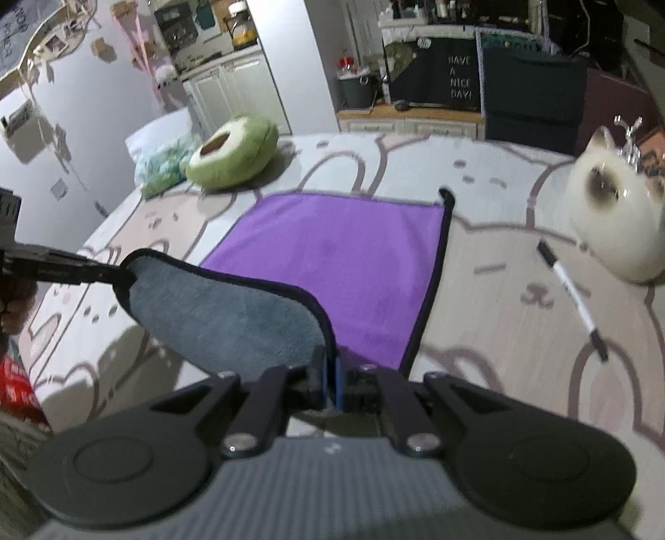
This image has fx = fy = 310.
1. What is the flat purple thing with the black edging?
Cloth
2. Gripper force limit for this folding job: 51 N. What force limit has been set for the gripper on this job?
The gripper force limit is set to 51 N.
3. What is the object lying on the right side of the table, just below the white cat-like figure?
A black and white marker
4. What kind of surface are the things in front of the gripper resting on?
They are on a table covered with a cartoon animal print.
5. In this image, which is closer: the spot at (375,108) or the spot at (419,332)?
The spot at (419,332).
